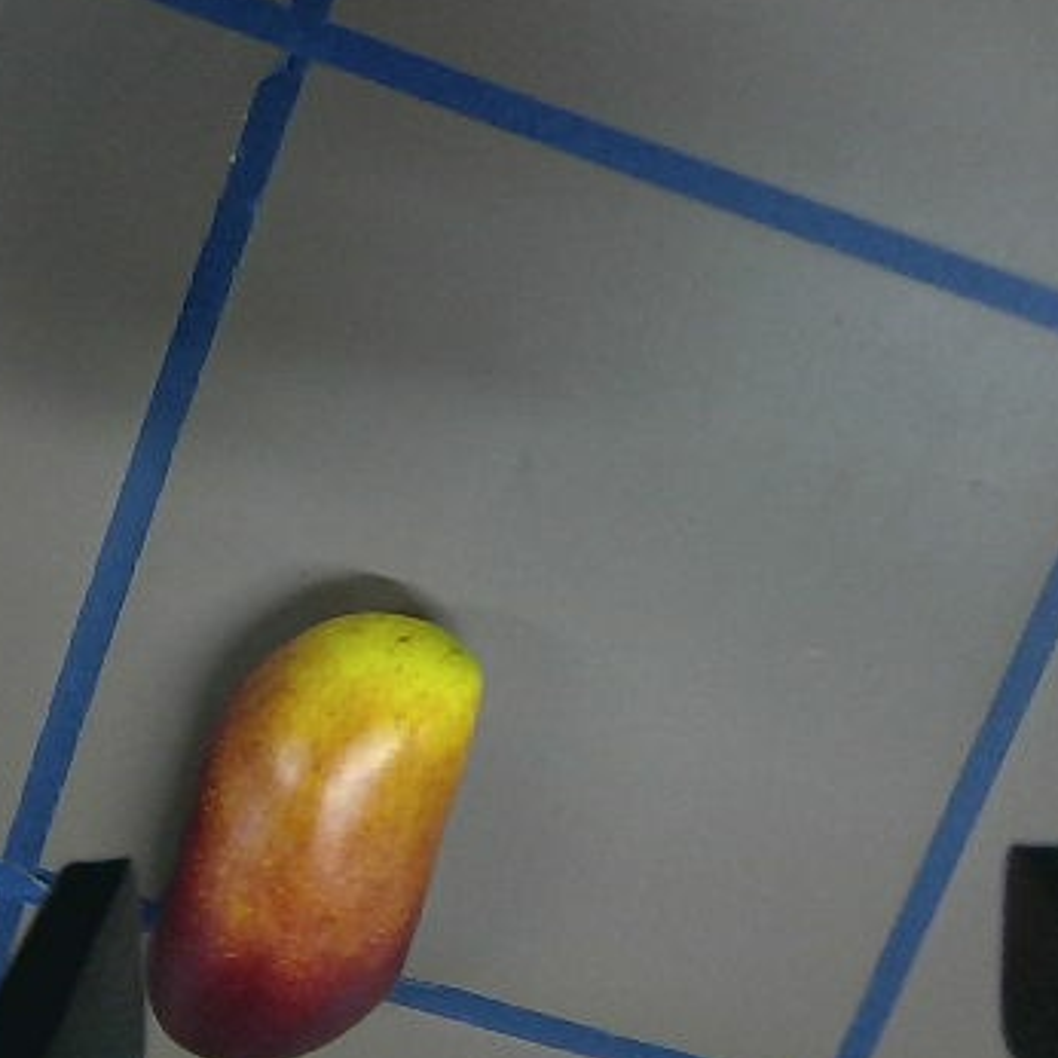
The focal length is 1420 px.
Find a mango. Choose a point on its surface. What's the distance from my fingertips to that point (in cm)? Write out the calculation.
Where the fingertips would meet: pixel (561, 884), depth: about 16.0 cm
Mango: pixel (337, 753), depth: about 32.1 cm
Ahead = object depth - fingertip depth = 32.1 - 16.0 = 16.1 cm
Right of the fingertips: about -3.8 cm
Down from the fingertips: about 2.8 cm
Total distance = sqrt(ahead^2 + right^2 + down^2) = sqrt(16.1^2 + (-3.8)^2 + 2.8^2) = 16.8 cm
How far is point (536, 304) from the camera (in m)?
0.35
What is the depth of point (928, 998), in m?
0.40
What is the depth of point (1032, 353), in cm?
35.9
